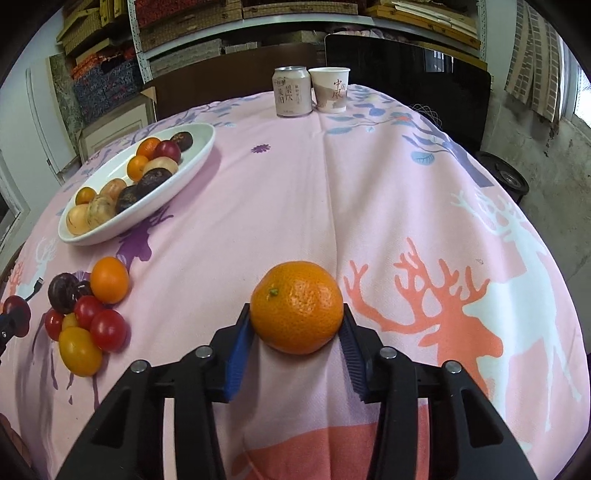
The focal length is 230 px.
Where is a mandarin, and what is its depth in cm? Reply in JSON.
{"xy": [297, 307], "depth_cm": 9.8}
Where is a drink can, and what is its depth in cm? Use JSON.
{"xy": [292, 92], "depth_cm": 30.4}
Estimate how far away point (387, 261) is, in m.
0.147
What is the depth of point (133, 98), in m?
0.743
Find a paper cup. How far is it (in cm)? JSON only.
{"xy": [331, 91], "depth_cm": 31.0}
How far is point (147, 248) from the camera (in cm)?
17.3
